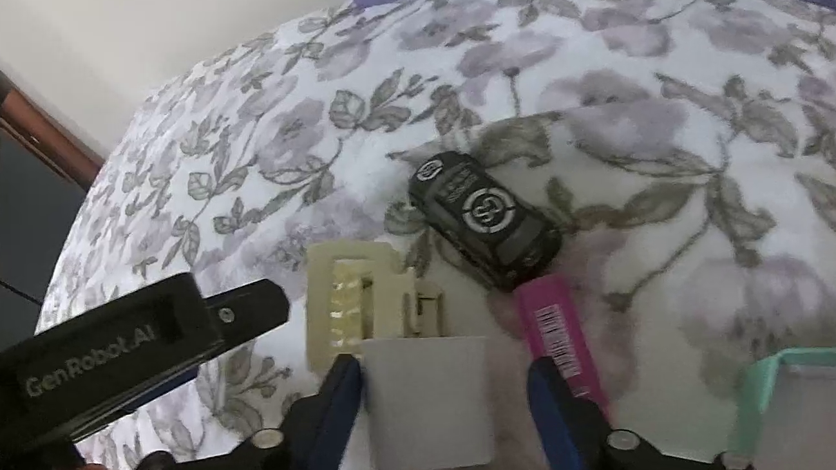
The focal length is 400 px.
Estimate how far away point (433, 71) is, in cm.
23.0
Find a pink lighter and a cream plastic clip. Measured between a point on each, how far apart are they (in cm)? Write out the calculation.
Pink lighter: at (546, 309), depth ≈ 13.4 cm
Cream plastic clip: at (363, 294), depth ≈ 14.7 cm
Difference in the image plane ≈ 6.6 cm
Depth difference = 14.7 − 13.4 = 1.3 cm
Distance = √(difference in the image plane² + depth difference²) = √(6.6² + 1.3²) = 6.7 cm
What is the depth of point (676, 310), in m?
0.126
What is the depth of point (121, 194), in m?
0.366
